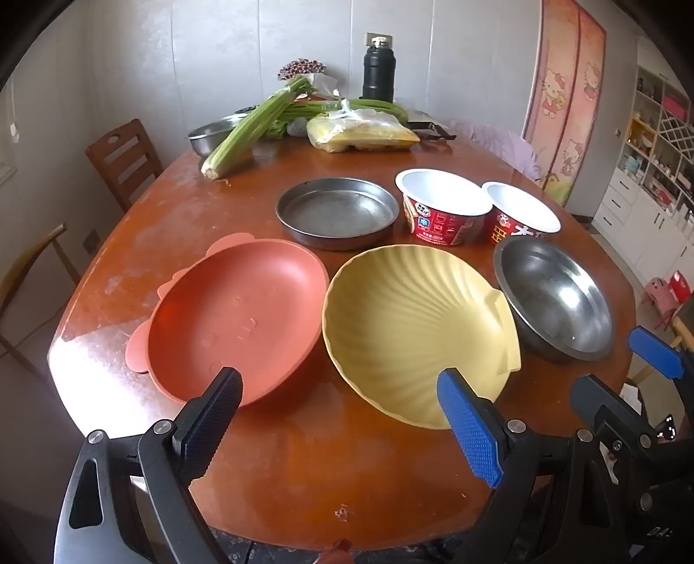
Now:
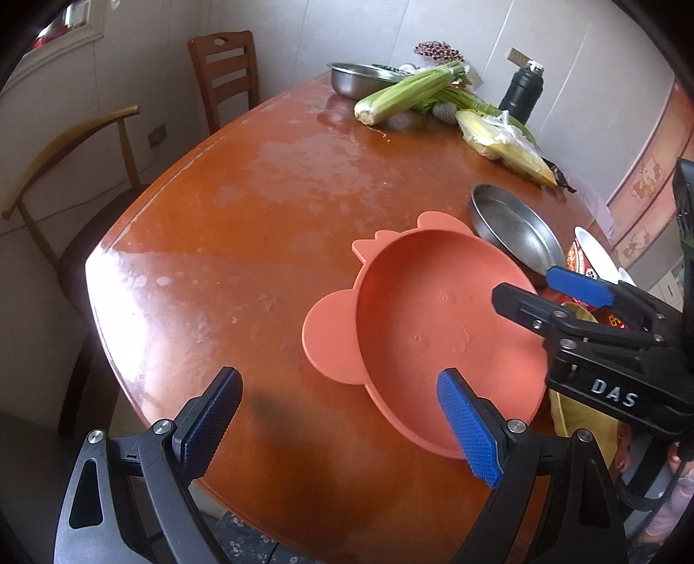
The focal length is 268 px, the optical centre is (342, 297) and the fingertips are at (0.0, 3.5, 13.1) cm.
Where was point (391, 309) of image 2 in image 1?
[192, 324]
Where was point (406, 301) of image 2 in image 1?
[205, 313]
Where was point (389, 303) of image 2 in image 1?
[191, 320]
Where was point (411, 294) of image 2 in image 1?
[209, 307]
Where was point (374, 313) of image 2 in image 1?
[177, 331]
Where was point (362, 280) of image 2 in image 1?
[155, 313]
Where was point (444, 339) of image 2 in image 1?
[233, 331]
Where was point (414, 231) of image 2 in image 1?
[201, 261]
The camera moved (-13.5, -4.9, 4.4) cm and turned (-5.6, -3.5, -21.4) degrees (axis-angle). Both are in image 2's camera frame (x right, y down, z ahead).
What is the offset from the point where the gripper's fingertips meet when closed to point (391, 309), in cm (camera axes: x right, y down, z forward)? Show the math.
Same point in image 1: (192, 324)
Lens distortion: too large to triangulate
Depth by eye ≈ 15.4 cm
Right of the camera = (x − centre x) × depth / focal length = (391 − 342) × 15.4 / 268 = 2.8 cm
Down from the camera = (y − centre y) × depth / focal length = (309 − 297) × 15.4 / 268 = 0.7 cm
From the fingertips = (right, down, depth) − fingertips = (2.8, 0.7, 15.4) − (0.0, 3.5, 13.1) = (2.8, -2.8, 2.3) cm
Would the fingertips close on that exact spot? no
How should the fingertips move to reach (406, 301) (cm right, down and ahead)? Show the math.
Same point in image 1: (205, 313)
Lens distortion: too large to triangulate
Depth by eye ≈ 16.2 cm
Right of the camera = (x − centre x) × depth / focal length = (406 − 342) × 16.2 / 268 = 3.9 cm
Down from the camera = (y − centre y) × depth / focal length = (301 − 297) × 16.2 / 268 = 0.2 cm
From the fingertips = (right, down, depth) − fingertips = (3.9, 0.2, 16.2) − (0.0, 3.5, 13.1) = (3.9, -3.3, 3.1) cm
Would the fingertips close on that exact spot? no
